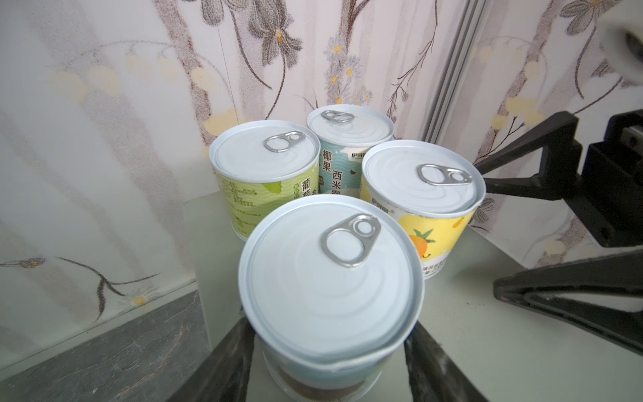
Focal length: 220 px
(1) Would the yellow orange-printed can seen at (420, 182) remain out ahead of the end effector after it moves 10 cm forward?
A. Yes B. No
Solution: B. No
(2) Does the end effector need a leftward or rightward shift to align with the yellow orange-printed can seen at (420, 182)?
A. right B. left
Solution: A. right
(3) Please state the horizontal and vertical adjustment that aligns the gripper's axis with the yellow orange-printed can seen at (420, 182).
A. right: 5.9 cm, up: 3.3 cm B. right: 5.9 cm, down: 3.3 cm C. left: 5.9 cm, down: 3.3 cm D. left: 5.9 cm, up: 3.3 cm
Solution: A. right: 5.9 cm, up: 3.3 cm
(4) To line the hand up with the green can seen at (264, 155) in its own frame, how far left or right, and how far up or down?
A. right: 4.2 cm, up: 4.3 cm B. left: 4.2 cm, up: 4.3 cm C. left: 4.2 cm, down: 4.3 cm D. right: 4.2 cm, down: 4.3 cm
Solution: B. left: 4.2 cm, up: 4.3 cm
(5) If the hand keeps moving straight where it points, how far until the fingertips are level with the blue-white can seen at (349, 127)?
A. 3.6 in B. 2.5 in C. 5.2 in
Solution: C. 5.2 in
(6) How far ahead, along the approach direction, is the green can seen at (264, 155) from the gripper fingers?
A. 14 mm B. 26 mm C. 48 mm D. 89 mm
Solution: D. 89 mm
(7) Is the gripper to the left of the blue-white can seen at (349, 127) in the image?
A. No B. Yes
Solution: B. Yes
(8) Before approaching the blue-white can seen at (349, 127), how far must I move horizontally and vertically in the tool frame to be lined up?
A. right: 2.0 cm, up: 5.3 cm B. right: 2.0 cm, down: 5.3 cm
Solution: A. right: 2.0 cm, up: 5.3 cm
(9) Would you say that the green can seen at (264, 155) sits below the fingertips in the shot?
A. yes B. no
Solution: B. no
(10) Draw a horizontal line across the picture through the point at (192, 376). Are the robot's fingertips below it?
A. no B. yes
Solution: A. no
